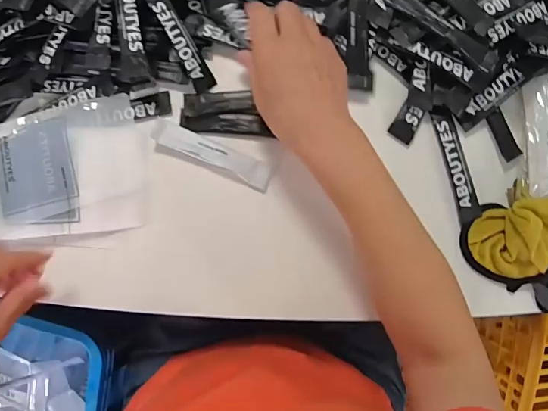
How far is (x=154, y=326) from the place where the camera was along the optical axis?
57.2 centimetres

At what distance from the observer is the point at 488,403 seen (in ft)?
1.074

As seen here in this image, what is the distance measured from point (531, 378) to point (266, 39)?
510 mm

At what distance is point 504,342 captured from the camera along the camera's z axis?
605mm

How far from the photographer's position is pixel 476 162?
0.439m

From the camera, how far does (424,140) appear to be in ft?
1.434

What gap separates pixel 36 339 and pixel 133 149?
42.6cm

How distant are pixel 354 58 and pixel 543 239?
25.5 centimetres

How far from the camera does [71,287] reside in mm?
445

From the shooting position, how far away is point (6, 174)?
43.7cm

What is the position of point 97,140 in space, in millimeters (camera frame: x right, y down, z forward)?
(-173, -65, 434)

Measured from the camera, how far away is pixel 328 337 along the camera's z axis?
1.790 ft

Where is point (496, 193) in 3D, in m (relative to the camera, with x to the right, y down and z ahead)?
(0.231, -0.010, 0.438)

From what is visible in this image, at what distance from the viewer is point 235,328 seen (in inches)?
21.49

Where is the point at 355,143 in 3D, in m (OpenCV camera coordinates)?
(0.067, -0.049, 0.372)
